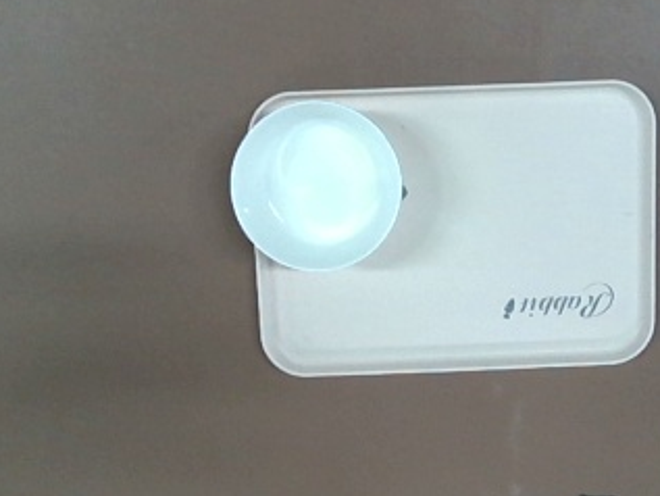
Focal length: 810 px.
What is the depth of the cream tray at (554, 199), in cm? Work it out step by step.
Real size ~ 21.8 cm
Opposite edges: (452, 88), (461, 370)
Size in pixels = sqrt((461 - 452)**2 + (370 - 88)**2) = 282 px
Depth = focal length * real size / size in pixels = 810 * 21.8 / 282 = 62.6 cm
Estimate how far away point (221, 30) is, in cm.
60.1
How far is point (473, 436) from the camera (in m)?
0.644
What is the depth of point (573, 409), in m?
0.642
